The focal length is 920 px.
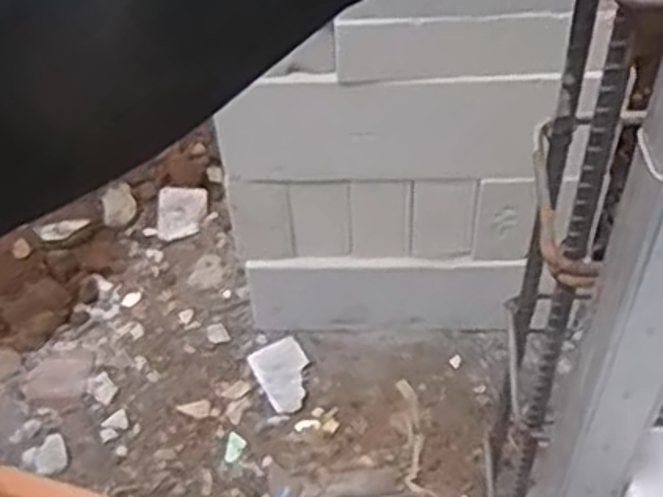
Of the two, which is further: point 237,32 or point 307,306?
point 307,306

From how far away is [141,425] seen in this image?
148.1 cm

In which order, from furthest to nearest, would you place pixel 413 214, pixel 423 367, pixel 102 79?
pixel 423 367, pixel 413 214, pixel 102 79

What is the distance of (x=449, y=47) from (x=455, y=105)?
0.107m

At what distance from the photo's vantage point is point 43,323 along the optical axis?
1.580 meters

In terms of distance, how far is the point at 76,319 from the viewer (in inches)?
62.69

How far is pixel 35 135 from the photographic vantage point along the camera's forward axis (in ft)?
0.953

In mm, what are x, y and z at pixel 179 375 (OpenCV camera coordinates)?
(-256, 214, 1542)

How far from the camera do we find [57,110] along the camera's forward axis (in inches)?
11.33

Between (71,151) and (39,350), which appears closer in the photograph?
(71,151)

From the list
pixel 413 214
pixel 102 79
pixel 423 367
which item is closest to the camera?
pixel 102 79

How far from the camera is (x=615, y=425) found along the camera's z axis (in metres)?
0.413

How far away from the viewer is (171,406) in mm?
1504

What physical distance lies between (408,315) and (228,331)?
31.3 cm

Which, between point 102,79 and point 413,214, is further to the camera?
point 413,214

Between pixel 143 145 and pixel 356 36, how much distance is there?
0.883 m

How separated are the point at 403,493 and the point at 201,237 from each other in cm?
61.9

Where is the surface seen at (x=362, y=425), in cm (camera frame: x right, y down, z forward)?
(5.1, 28.9, 149.4)

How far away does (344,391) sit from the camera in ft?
4.992

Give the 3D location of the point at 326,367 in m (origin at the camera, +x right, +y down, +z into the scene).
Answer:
(-0.008, 0.202, 1.555)

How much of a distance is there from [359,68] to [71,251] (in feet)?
2.322

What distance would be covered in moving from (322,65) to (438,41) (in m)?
0.150

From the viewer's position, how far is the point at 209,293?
5.391 feet
